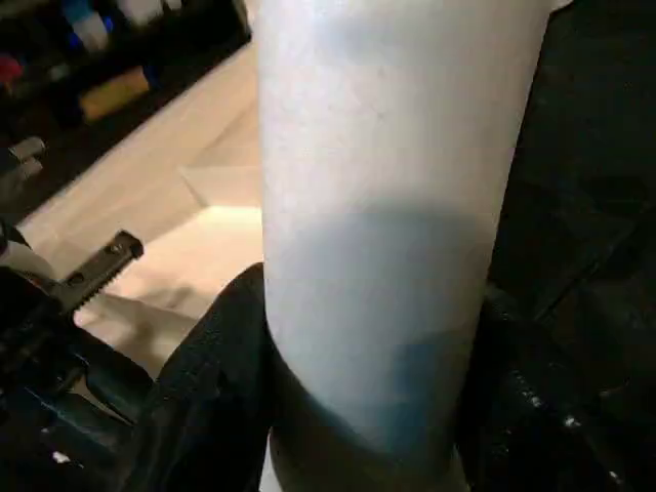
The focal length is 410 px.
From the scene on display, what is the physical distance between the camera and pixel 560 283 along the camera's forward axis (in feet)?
0.64

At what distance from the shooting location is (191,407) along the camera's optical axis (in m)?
0.06

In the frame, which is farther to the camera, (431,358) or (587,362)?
(587,362)

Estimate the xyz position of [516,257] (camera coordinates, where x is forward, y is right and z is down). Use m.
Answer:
(0.213, 0.098, 0.005)

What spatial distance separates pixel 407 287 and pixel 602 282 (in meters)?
0.17

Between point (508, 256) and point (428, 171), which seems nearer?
point (428, 171)

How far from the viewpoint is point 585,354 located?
0.541 ft

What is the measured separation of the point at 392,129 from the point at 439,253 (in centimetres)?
2.0

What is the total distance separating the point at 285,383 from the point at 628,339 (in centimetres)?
15.8

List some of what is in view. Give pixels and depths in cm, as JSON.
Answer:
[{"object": "tube", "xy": [388, 205], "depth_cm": 5.8}]

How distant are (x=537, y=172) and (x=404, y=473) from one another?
23.5 centimetres

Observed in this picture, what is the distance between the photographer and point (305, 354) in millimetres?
71

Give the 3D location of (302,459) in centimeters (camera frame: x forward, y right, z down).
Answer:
(8.0, -0.5, 4.2)

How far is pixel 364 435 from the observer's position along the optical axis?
74 millimetres

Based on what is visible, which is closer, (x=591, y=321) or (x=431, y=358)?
(x=431, y=358)

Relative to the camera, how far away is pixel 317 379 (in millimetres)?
72

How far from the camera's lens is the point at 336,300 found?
0.214 ft

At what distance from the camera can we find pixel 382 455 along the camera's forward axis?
7.6 cm
